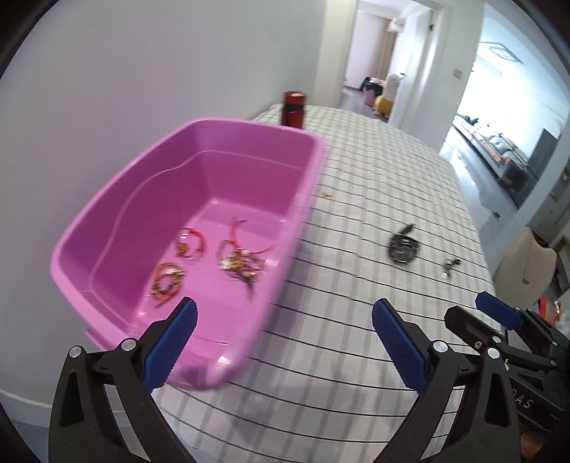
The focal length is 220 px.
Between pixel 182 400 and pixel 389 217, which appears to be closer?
pixel 182 400

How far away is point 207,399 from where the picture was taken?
0.231 meters

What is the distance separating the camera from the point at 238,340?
0.414ft

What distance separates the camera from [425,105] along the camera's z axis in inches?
60.46

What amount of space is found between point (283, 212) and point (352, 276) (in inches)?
7.19

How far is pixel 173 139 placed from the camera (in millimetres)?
297

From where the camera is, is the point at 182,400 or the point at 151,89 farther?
the point at 151,89

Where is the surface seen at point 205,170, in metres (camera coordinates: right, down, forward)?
(-0.161, -0.135, 0.402)

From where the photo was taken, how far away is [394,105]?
2373 mm

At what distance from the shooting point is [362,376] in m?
0.269

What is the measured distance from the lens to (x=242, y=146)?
1.176 feet

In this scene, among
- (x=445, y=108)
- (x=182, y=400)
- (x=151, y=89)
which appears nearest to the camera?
(x=182, y=400)

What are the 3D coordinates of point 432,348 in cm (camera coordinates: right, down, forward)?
(5.5, 4.1, 6.0)

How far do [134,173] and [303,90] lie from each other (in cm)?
160.1

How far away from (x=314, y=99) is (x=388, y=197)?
6.236 feet

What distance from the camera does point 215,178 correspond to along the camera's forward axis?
0.421 meters

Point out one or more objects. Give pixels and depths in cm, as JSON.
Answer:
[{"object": "checked tablecloth", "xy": [356, 356], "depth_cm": 29.0}, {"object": "pink plastic tub", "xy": [310, 142], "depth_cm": 31.3}]

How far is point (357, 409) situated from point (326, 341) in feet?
0.410
